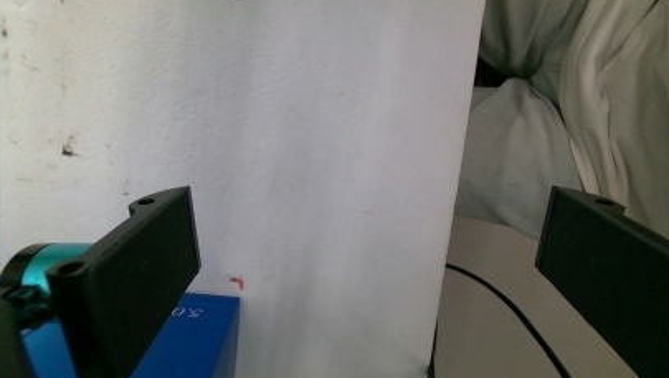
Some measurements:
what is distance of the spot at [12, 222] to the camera 23 centimetres
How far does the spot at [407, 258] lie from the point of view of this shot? 26 centimetres
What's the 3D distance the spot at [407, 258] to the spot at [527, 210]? 20 centimetres
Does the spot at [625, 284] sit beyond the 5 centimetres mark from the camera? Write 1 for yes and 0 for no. 1
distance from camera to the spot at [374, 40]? 23 centimetres
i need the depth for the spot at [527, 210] 38 centimetres
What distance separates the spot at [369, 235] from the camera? 25 centimetres
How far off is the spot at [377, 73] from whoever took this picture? 24 centimetres
